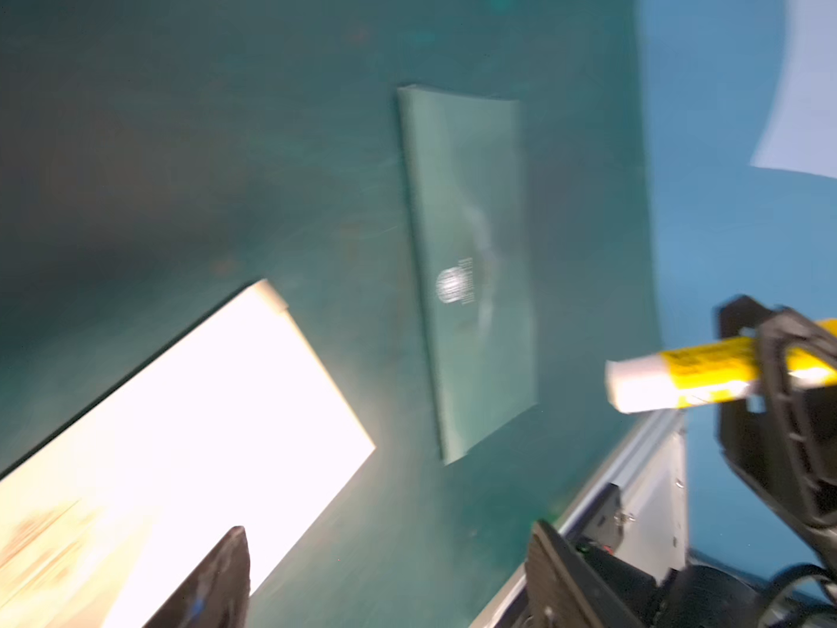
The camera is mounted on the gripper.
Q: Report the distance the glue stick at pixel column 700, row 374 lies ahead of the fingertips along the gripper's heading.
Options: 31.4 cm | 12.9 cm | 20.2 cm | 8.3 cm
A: 8.3 cm
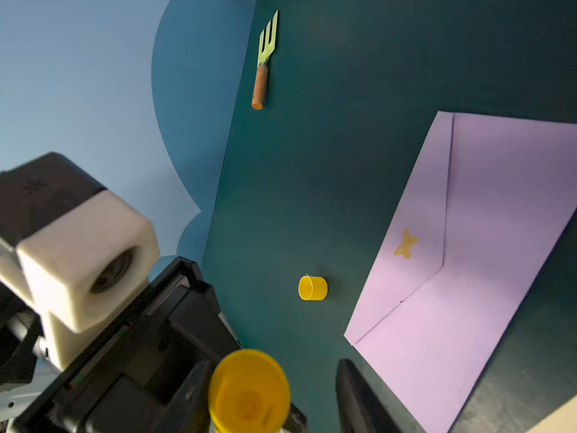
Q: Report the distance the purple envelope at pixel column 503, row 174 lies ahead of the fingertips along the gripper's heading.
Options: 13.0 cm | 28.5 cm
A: 13.0 cm
